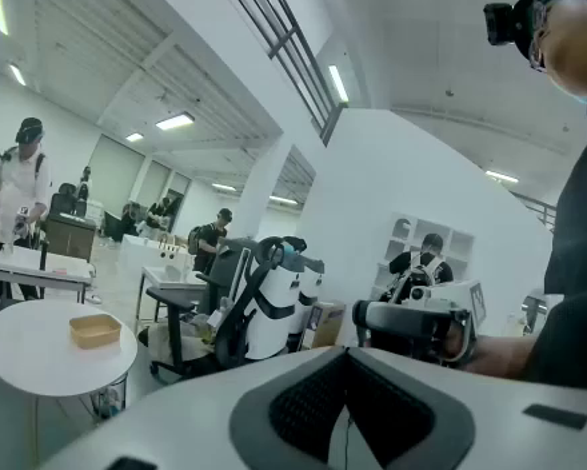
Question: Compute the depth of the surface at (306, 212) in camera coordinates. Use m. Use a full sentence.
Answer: The distance between the lens and the surface at (306, 212) is 3.06 metres.

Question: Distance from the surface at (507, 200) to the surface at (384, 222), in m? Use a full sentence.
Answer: From the surface at (384, 222) to the surface at (507, 200) it is 1.75 metres.

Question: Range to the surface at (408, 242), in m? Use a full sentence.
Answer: The depth at the surface at (408, 242) is 2.01 metres.

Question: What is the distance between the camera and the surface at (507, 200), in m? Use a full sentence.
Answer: In this image, the depth of the surface at (507, 200) is roughly 1.71 metres.

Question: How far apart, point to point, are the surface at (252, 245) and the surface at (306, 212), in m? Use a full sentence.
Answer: The distance of the surface at (252, 245) from the surface at (306, 212) is about 1.63 metres.

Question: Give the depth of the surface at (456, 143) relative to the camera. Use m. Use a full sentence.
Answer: The picture puts the surface at (456, 143) at a depth of 4.71 metres.

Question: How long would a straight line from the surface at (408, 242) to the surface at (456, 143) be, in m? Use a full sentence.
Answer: The vector from the surface at (408, 242) to the surface at (456, 143) has a length of 5.44 metres.

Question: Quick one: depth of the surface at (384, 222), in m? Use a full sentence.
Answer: The surface at (384, 222) is at a depth of 2.40 metres.

